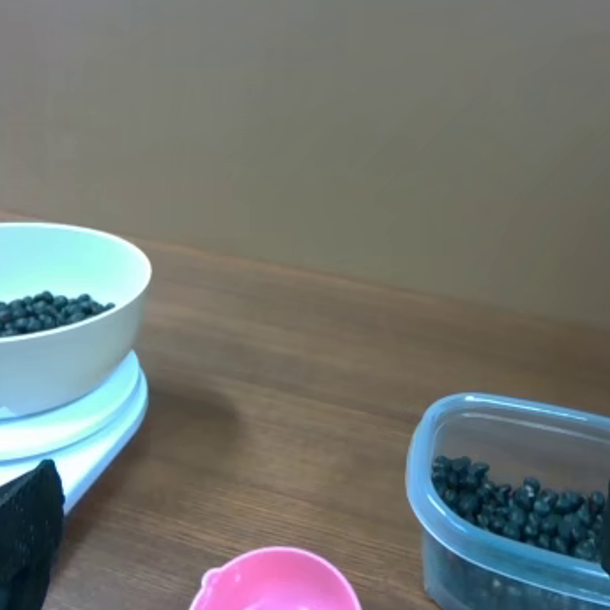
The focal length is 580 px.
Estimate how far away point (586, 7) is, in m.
0.486
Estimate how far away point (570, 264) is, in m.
0.579
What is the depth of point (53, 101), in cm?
63.4
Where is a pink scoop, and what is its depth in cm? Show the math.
Position in the image: (274, 577)
Edges: (204, 578), (345, 578)
Span in pixels = 345 − 204 = 141 px
Physical span ≈ 6.2 cm
Depth = focal length × physical span ÷ span in pixels = 580 × 6.2 ÷ 141 = 25.5 cm
